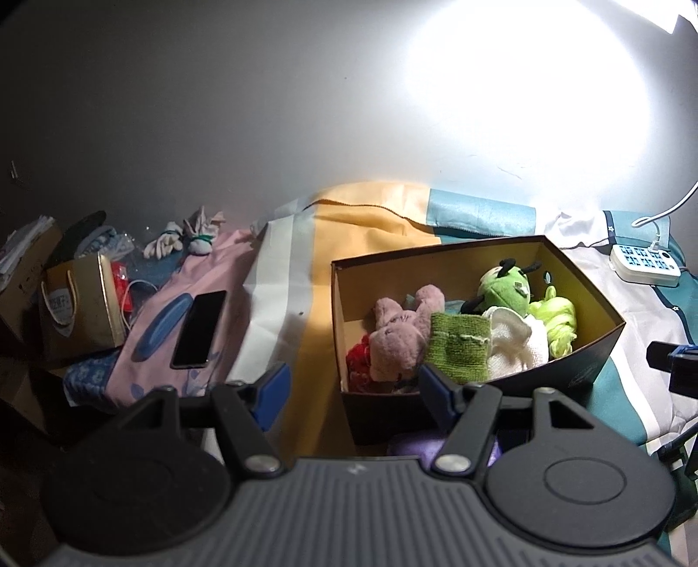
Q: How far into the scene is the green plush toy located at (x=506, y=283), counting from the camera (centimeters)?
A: 35.0 centimeters
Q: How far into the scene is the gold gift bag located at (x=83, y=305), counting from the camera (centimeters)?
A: 46.0 centimeters
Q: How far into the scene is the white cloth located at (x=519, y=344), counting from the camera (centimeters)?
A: 31.1 centimeters
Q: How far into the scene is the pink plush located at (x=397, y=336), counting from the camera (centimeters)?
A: 33.5 centimeters
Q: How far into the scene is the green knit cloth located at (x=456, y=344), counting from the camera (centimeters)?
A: 30.8 centimeters
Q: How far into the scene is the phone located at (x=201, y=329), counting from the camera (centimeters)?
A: 50.6 centimeters
